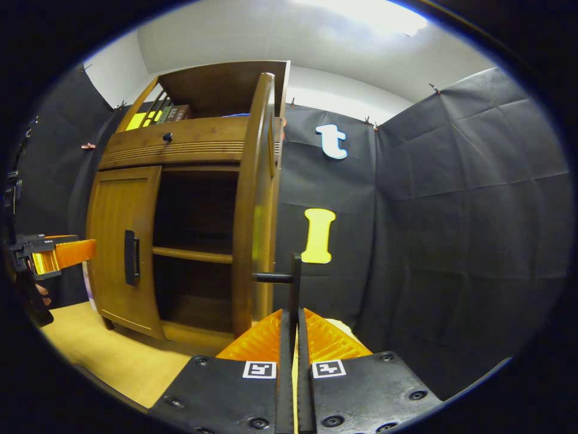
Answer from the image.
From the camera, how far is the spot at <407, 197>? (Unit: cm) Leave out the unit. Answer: 83.9
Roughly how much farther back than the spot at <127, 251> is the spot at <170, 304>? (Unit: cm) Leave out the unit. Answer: 24.1
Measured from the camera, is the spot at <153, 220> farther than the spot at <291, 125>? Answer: No.
